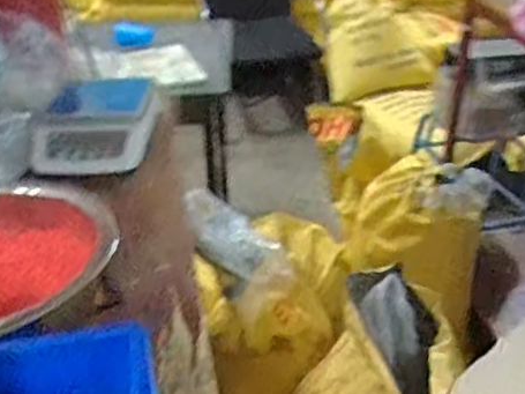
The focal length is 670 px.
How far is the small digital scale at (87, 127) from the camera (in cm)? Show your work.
Edge pixels: (32, 126), (156, 125)
Real size ≈ 17.9 cm
Size in the image = √((156 - 32)² + (126 - 125)²) = 124 px
Distance from the camera = focal length × real size / size in the image = 670 × 17.9 / 124 = 96.7 cm
